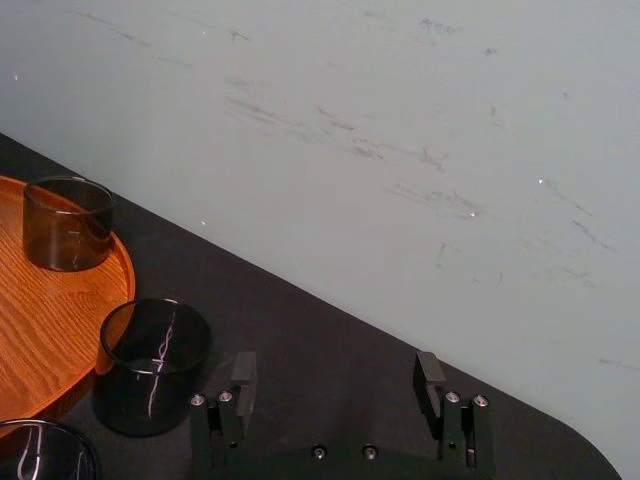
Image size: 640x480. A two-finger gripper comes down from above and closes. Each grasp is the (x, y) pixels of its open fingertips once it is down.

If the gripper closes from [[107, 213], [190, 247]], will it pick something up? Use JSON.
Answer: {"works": false, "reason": "finger_hits_object"}

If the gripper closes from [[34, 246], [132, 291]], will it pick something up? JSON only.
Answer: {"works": false, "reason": "finger_hits_object"}

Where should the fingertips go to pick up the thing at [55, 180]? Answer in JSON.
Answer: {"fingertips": [[5, 225], [124, 232]]}

